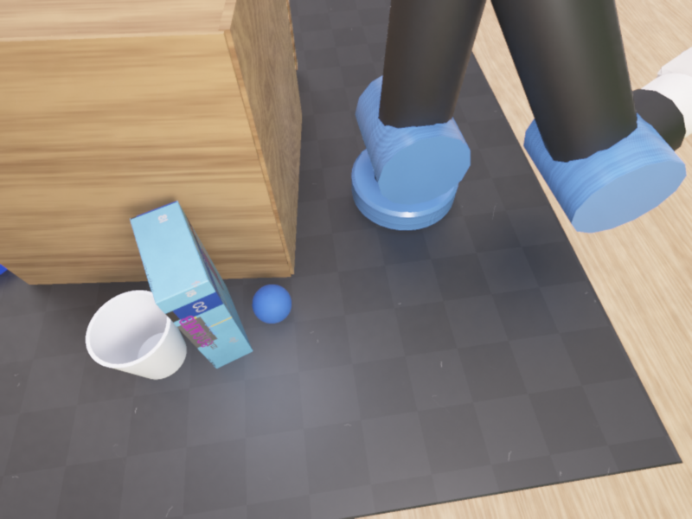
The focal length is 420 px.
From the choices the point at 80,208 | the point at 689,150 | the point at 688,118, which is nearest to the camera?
the point at 80,208

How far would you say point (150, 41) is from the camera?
25.5cm

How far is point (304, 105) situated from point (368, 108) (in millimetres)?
222

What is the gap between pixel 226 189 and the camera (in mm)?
370

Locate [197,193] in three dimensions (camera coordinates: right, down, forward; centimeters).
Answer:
(-13.2, -5.9, 37.3)

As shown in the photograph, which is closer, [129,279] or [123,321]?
[123,321]

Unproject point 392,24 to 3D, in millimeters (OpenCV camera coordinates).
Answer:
(41, -206, 368)

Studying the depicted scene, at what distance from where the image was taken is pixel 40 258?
458 millimetres

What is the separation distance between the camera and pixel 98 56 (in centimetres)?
26.2

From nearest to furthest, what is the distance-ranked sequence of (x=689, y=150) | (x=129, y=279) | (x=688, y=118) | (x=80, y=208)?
(x=80, y=208) → (x=688, y=118) → (x=129, y=279) → (x=689, y=150)

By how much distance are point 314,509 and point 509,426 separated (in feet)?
0.661

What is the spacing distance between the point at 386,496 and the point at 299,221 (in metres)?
0.327

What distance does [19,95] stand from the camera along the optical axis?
0.284m

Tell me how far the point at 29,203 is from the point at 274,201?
0.220m

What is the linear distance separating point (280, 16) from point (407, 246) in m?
0.299

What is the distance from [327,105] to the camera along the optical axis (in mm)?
667

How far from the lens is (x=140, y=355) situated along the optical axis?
454 millimetres

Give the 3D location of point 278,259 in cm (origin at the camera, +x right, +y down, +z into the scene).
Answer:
(-7.5, 0.0, 47.1)

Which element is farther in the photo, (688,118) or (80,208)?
(688,118)

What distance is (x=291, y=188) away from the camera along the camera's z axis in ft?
1.679

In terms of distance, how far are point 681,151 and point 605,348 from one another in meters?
1.632

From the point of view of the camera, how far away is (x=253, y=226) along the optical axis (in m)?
0.416

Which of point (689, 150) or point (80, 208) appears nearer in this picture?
point (80, 208)
